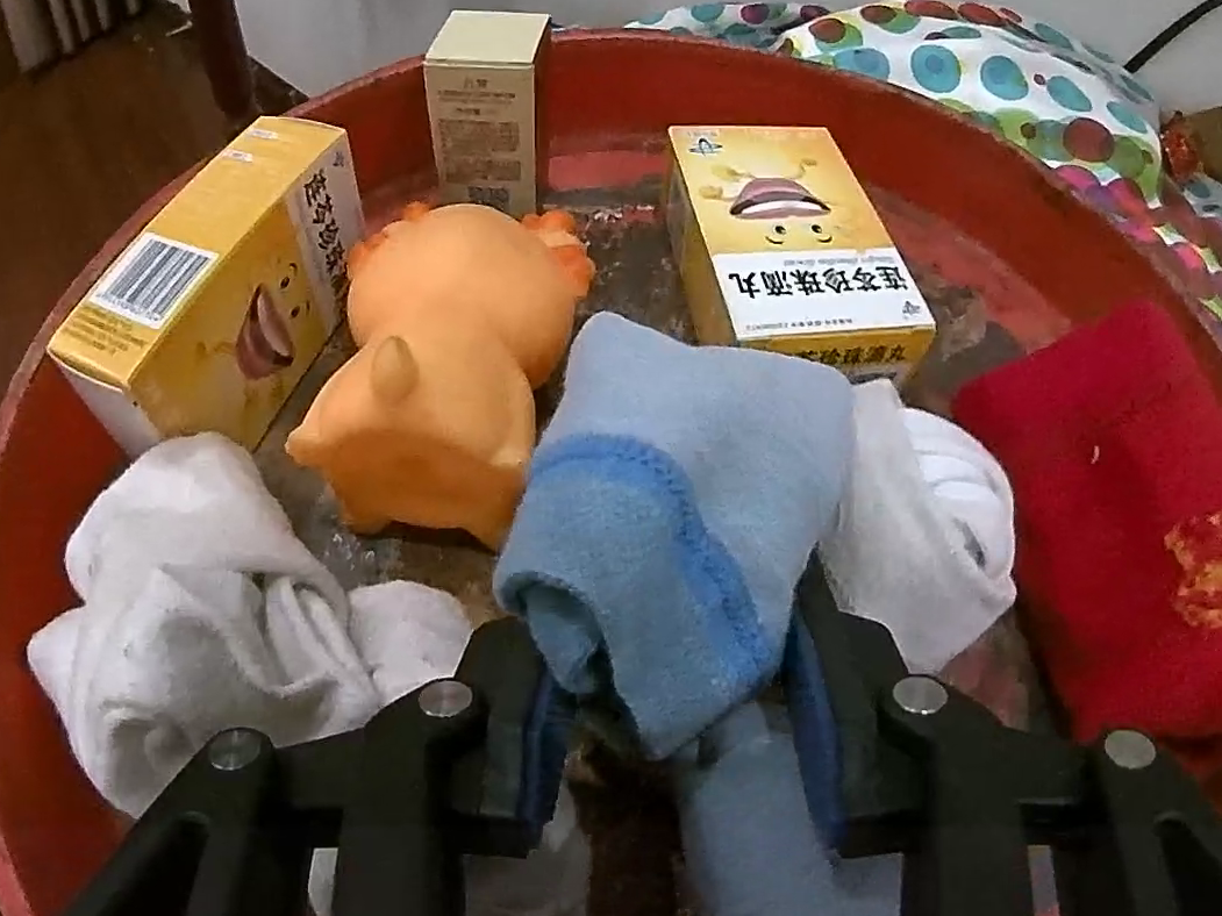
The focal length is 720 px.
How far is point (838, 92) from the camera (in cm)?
22.9
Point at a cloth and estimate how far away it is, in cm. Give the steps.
Pixel: (683, 485)
Edge pixels: (526, 486), (796, 581)
Size in pixels = √((796 - 526)² + (581 - 486)²) = 286 px
Physical size ≈ 4.0 cm
Depth = focal length · physical size / size in pixels = 720 · 4.0 / 286 = 10.1 cm
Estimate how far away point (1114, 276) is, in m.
0.198
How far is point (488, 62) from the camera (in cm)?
16.2
